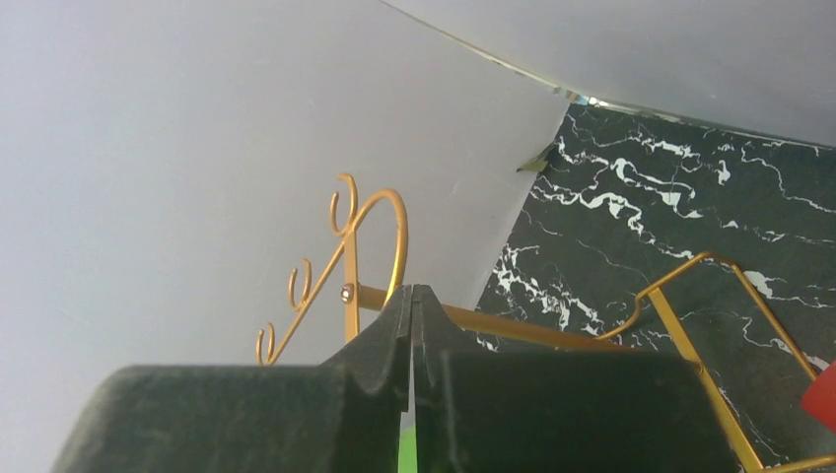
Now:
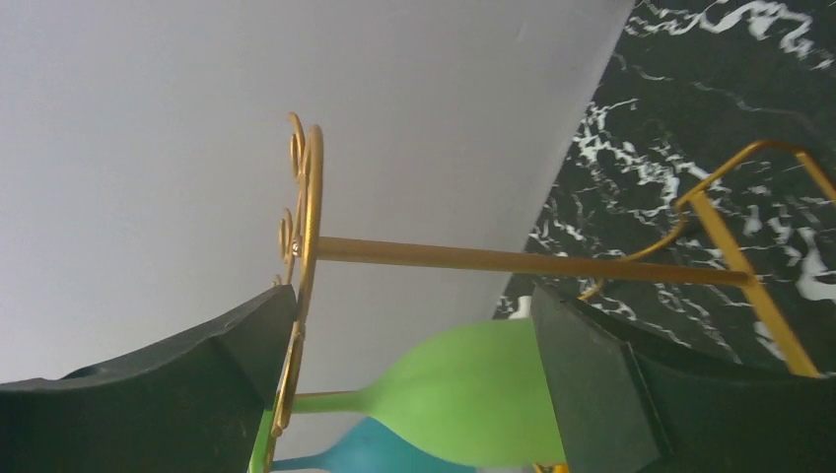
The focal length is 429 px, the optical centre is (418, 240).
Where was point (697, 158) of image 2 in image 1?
[581, 296]
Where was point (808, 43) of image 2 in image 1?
[641, 226]
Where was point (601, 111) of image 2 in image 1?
[514, 252]
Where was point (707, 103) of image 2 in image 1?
[586, 256]
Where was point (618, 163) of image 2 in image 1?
[527, 294]
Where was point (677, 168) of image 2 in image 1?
[569, 302]
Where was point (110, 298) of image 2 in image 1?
[39, 395]
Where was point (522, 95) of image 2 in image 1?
[454, 234]
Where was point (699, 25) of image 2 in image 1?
[578, 201]
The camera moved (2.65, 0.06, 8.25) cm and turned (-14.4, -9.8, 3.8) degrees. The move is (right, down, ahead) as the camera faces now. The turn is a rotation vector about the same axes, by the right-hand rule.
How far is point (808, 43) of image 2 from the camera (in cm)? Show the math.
Same point in image 1: (641, 226)
Lens distortion: small
Corrected for the turn = (641, 226) rotated by (14.4, 9.8, -3.8) degrees = (754, 86)
Parallax in x = 754 - 808 = -54 px
Pixels from centre = 754 - 418 = 336 px
Depth = (focal length * move right - pixels from centre * move ahead) / parallax = (429 * 2.65 - 336 * 8.25) / (-54) = (1136.85 - 2772) / (-54) = -1635.15 / (-54) = 30.3 cm
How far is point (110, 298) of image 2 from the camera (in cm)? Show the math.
Same point in image 1: (39, 395)
Lens distortion: small
Corrected for the turn = (39, 395) rotated by (14.4, 9.8, -3.8) degrees = (175, 288)
Parallax in x = 175 - 110 = 65 px
Pixels from centre = 175 - 418 = -243 px
Depth = (focal length * move right - pixels from centre * move ahead) / parallax = (429 * 2.65 - (-243) * 8.25) / 65 = (1136.85 - (-2004.75)) / 65 = 3141.6 / 65 = 48.3 cm
